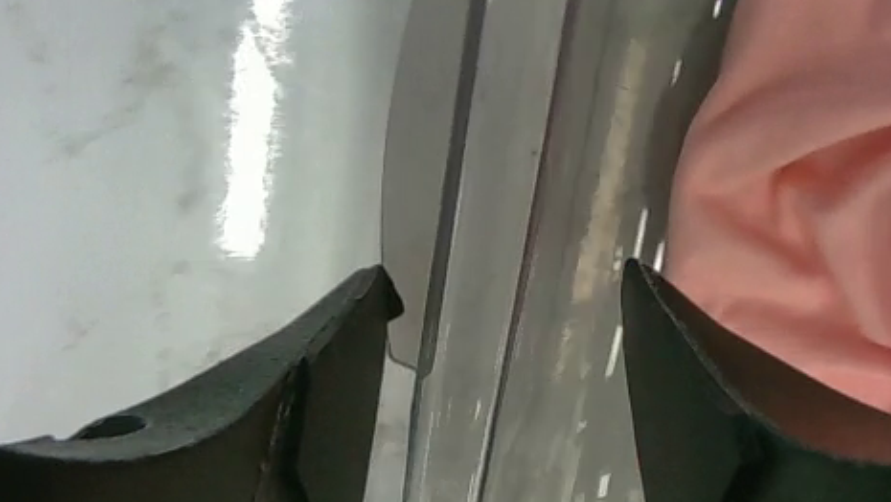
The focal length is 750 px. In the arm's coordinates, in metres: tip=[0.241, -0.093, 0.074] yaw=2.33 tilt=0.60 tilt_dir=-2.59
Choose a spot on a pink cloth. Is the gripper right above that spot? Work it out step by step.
Pink cloth: pixel (884, 114)
Going straight down, the gripper lands at: (471, 192)
Error right in the picture: about 0.091 m
Error up in the picture: about 0.029 m
Picture right, in the arm's axes = (cos(yaw), sin(yaw)) = (cos(2.33), sin(2.33)) = (-0.688, 0.725)
Picture up, in the arm's axes = (-sin(yaw), cos(yaw)) = (-0.725, -0.688)
Move = error right * picture right + error up * picture up = 0.091 * (-0.688, 0.725) + 0.029 * (-0.725, -0.688) = (-0.084, 0.046) m
Target = tip + move = (0.241, -0.093) + (-0.084, 0.046) = (0.157, -0.047) m
Distance to move = sqrt((-0.084)^2 + 0.046^2) = 0.096 m
Lined up (within 0.02 m)? 0.096 >= 0.02, so no
